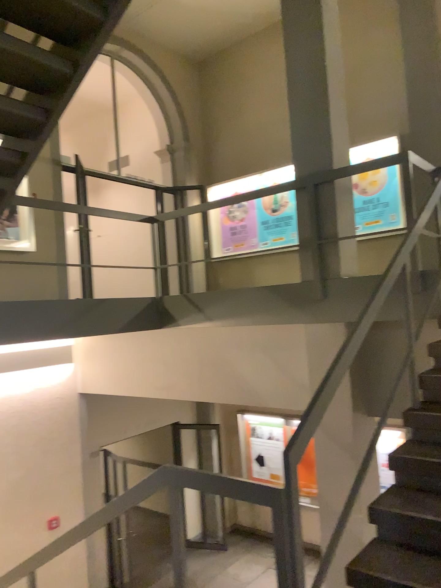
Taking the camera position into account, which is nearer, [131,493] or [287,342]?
[131,493]

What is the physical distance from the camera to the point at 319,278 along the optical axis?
4180 millimetres

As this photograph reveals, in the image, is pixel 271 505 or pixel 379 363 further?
pixel 379 363

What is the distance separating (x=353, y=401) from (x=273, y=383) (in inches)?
34.1

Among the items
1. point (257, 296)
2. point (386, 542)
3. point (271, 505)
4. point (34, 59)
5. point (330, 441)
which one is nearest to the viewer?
point (271, 505)

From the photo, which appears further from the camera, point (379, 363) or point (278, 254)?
point (278, 254)

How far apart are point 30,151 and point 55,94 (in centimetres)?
38

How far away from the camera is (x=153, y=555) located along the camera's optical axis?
2.16 metres

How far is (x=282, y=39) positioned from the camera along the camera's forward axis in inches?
167

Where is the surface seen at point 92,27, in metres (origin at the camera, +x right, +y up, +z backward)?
(-0.65, 1.32, -2.48)

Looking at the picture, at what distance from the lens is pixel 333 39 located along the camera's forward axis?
416cm

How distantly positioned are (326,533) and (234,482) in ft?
7.92

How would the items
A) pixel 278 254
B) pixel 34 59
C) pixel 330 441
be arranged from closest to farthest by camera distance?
pixel 34 59, pixel 330 441, pixel 278 254

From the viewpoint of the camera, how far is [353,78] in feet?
14.0

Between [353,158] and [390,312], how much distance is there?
1343 millimetres

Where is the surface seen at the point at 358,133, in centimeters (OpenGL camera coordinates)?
(120, 134, -424)

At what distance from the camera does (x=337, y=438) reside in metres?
3.95

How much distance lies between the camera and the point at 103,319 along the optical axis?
4754 millimetres

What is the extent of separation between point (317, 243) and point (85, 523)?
2.80m

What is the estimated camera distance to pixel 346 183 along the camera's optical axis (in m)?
4.09

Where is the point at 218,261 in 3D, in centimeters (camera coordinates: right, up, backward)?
(-1, 24, -463)

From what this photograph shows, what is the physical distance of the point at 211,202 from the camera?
15.5ft

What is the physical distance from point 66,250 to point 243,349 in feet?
6.29
